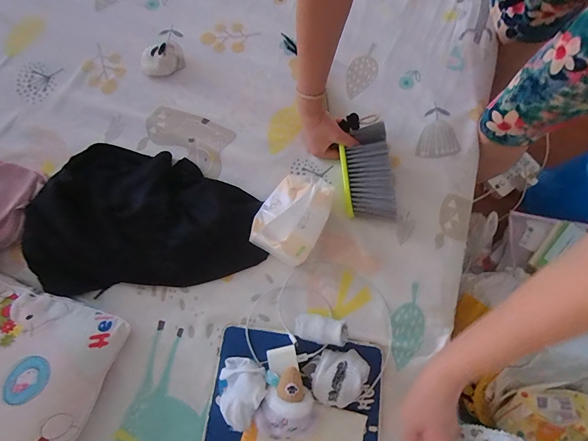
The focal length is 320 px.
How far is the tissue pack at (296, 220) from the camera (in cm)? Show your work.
Opposite edges: (318, 177), (270, 255)
Physical size: about 15.1 cm
Size in pixels = sqrt((318 - 270)^2 + (255 - 177)^2) = 92 px
Distance = focal length * physical size / size in pixels = 320 * 15.1 / 92 = 52.5 cm
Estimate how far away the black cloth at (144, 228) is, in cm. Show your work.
Opposite edges: (23, 225), (262, 203)
Physical size: about 40.5 cm
Size in pixels = sqrt((262 - 23)^2 + (225 - 203)^2) = 240 px
Distance = focal length * physical size / size in pixels = 320 * 40.5 / 240 = 54.0 cm
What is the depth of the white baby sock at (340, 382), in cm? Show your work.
Opposite edges: (341, 351), (341, 408)
Physical size: about 8.4 cm
Size in pixels = 408 - 351 = 57 px
Distance = focal length * physical size / size in pixels = 320 * 8.4 / 57 = 47.2 cm
